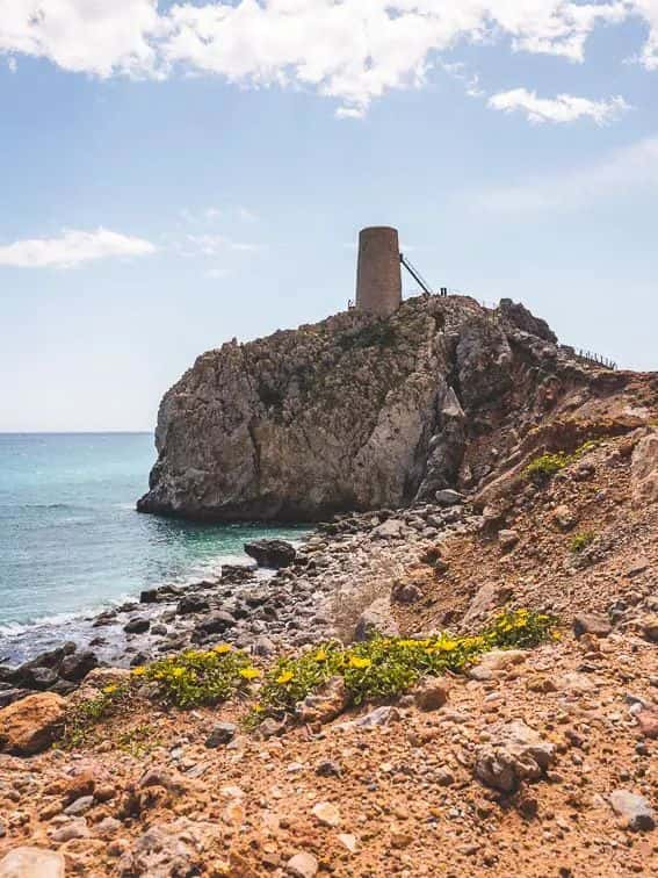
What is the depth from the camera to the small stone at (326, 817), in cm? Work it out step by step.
Edges: (312, 815), (340, 815)
Physical span across the line of sight ≈ 21.3 cm
Span in pixels = 340 - 312 = 28 px
Focal length ≈ 650 px
Distance = focal length · physical span / span in pixels = 650 · 21.3 / 28 = 494.5 cm
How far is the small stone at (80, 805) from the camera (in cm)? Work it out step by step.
Edges: (67, 814), (92, 795)
Physical span across the line of sight ≈ 26.5 cm
Span in pixels = √((92 - 67)² + (814 - 795)²) = 31 px
Distance = focal length · physical span / span in pixels = 650 · 26.5 / 31 = 555.6 cm
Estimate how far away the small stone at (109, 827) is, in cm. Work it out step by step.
Edges: (93, 828), (120, 828)
Physical span across the line of sight ≈ 21.3 cm
Span in pixels = 120 - 93 = 27 px
Distance = focal length · physical span / span in pixels = 650 · 21.3 / 27 = 512.8 cm
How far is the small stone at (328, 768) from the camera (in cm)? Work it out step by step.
Edges: (315, 769), (341, 769)
Physical span across the line of sight ≈ 22.7 cm
Span in pixels = 341 - 315 = 26 px
Distance = focal length · physical span / span in pixels = 650 · 22.7 / 26 = 567.5 cm
